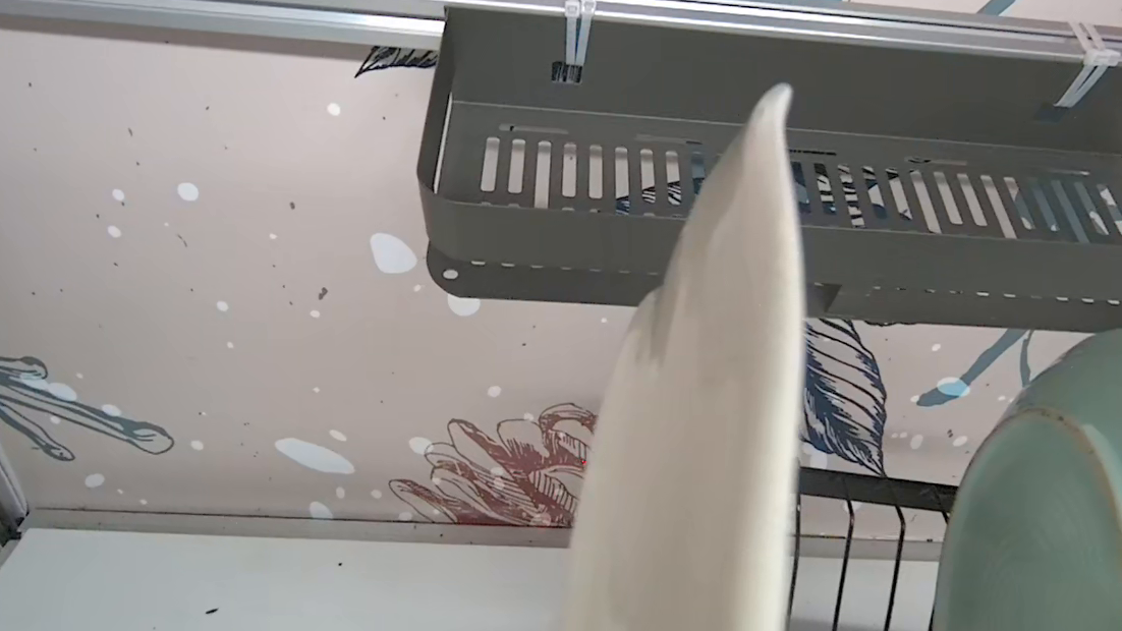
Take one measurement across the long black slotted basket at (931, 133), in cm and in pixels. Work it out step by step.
Real size: about 13.9 cm
Edge pixels: (855, 317), (877, 46)
Size in the image = sqrt((877 - 855)^2 + (317 - 46)^2) = 272 px
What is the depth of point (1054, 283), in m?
0.312
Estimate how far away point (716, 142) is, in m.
0.389
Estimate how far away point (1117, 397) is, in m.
0.214
